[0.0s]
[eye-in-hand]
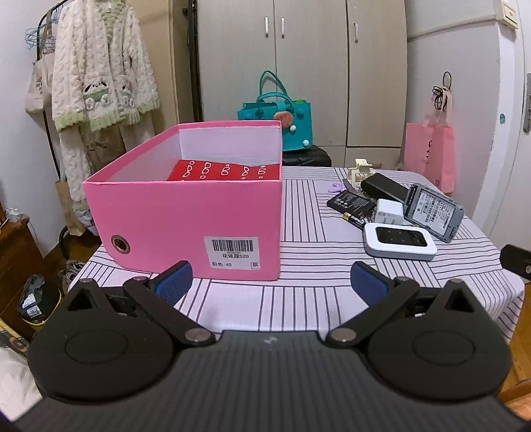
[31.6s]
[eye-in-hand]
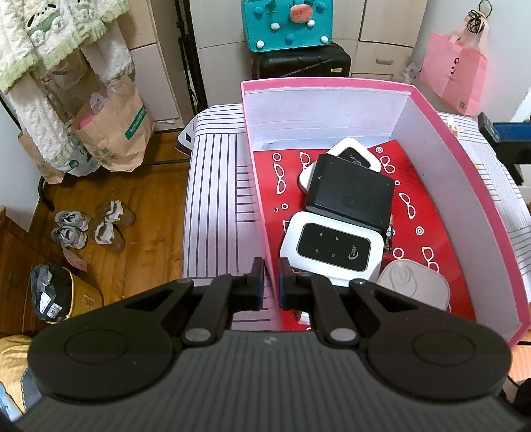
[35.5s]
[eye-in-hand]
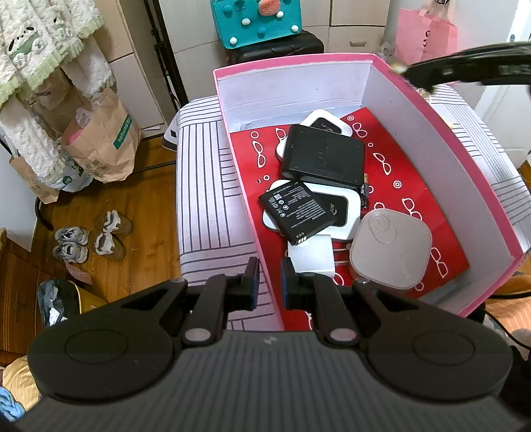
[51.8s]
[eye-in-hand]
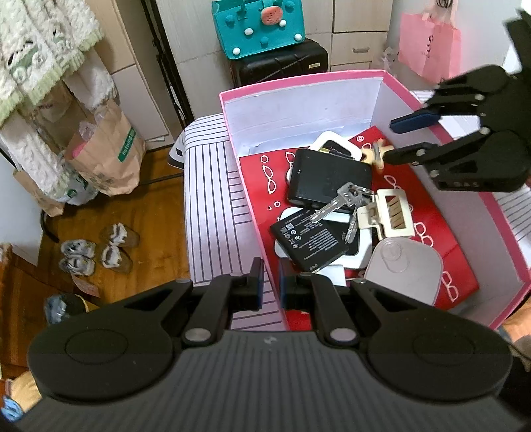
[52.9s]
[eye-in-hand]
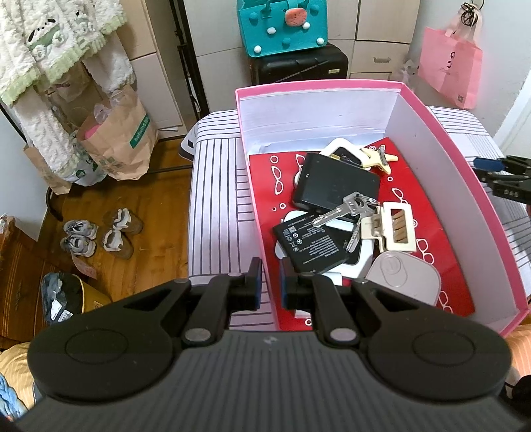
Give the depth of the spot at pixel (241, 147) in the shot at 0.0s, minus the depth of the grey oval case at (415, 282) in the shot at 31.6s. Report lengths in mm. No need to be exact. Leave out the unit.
262
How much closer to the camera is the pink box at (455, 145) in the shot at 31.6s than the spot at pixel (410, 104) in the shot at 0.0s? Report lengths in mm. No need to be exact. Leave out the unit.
918
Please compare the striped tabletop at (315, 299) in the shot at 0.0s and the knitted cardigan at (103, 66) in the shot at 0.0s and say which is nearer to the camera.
striped tabletop
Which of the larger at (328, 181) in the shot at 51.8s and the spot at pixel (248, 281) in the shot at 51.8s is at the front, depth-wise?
spot at pixel (248, 281) in the shot at 51.8s
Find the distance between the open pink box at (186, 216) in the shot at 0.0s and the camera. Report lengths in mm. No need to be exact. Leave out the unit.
213
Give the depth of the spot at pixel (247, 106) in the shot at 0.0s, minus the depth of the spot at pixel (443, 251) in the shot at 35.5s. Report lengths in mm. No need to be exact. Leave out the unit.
809
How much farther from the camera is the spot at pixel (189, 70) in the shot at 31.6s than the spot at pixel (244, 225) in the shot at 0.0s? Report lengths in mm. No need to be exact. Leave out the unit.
686
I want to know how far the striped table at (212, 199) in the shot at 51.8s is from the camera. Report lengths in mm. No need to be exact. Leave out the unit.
295
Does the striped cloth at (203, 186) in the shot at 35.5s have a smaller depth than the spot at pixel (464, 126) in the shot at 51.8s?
Yes.
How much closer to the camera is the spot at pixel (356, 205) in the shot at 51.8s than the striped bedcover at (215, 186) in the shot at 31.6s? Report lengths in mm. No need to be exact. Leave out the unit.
36
